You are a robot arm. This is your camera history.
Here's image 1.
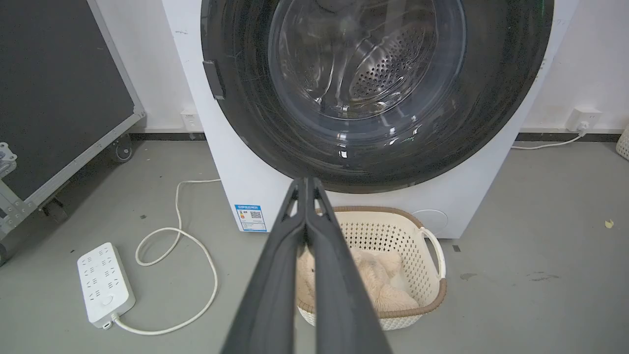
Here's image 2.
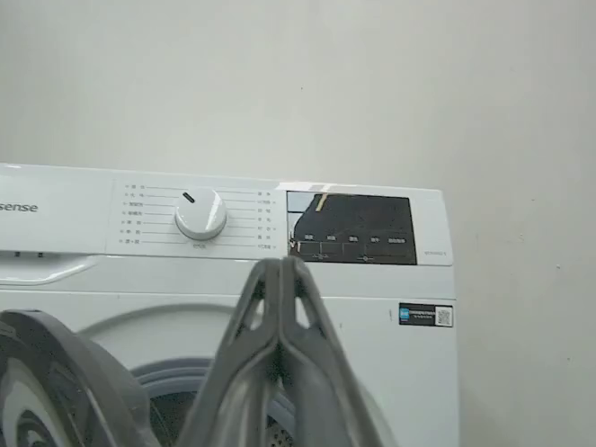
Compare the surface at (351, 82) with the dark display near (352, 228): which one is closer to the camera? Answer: the dark display near (352, 228)
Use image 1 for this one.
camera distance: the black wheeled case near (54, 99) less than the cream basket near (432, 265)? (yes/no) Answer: no
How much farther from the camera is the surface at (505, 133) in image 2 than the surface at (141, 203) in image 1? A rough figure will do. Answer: 0.30 m
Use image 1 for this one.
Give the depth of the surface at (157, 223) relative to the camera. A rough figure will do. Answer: approx. 0.78 m
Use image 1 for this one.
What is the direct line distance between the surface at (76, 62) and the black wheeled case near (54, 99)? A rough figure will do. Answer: approx. 0.16 m
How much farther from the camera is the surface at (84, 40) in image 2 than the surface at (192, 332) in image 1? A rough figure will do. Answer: 0.51 m
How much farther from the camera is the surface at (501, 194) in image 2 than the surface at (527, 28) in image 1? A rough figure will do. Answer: 0.83 m
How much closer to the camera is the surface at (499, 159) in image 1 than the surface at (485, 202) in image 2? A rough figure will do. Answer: 0.65 m
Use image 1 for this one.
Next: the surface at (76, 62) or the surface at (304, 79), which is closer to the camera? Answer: the surface at (304, 79)
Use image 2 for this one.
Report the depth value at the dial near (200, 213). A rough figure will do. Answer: approx. 0.49 m
